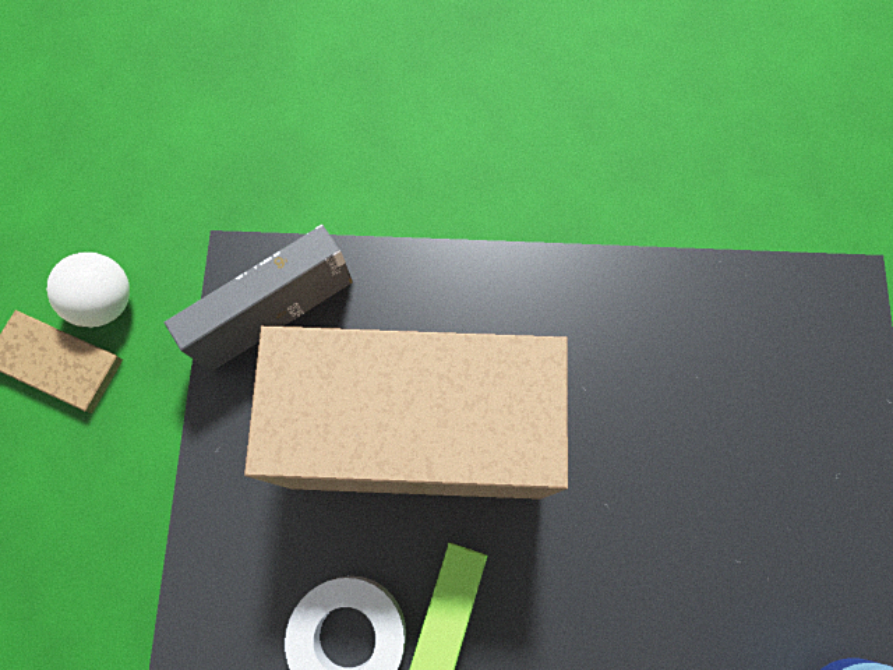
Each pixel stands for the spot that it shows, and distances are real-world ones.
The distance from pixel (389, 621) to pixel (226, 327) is 6.9 inches.
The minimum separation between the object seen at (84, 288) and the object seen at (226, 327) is 1.7 inches.
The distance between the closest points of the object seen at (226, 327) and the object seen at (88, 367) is 1.7 inches.
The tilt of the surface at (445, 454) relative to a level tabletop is 0°.
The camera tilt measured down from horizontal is 75°.
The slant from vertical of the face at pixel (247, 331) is 0°.
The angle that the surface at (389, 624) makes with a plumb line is 90°.
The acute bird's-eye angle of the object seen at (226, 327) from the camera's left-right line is 34°.
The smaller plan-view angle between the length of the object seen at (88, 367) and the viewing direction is 65°.
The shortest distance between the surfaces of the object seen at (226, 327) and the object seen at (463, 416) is 1.2 inches.
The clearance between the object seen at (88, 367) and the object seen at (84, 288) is 0.3 inches.
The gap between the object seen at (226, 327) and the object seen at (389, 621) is 5.4 inches.
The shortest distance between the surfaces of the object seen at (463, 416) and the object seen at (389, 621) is 1.8 inches.
